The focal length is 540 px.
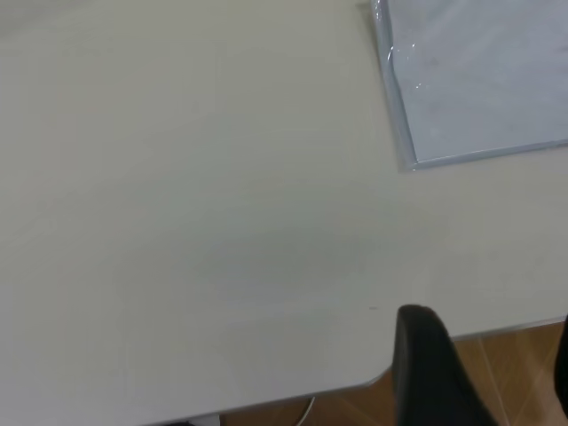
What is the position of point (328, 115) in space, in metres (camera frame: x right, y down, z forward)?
(0.040, -0.108, 0.567)

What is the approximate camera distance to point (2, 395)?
1.519 feet

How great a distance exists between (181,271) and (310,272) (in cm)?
11.9

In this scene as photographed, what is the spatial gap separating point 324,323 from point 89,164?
0.942 feet

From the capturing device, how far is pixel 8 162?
0.560 meters

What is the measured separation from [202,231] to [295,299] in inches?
4.42

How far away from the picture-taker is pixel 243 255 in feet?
1.665

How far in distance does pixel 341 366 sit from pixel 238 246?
14.4 cm

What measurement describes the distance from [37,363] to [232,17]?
0.418 metres

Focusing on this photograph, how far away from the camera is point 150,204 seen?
53.3 cm

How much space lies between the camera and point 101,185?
545 millimetres

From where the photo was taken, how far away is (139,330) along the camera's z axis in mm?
481

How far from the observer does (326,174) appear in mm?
540

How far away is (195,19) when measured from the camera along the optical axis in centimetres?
63.0

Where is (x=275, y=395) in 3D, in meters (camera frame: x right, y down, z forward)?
(-0.012, 0.146, 0.452)

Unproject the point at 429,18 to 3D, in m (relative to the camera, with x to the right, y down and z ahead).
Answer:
(0.153, -0.223, 0.605)

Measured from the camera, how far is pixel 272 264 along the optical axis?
50.2cm

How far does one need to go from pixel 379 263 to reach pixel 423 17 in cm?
29.2
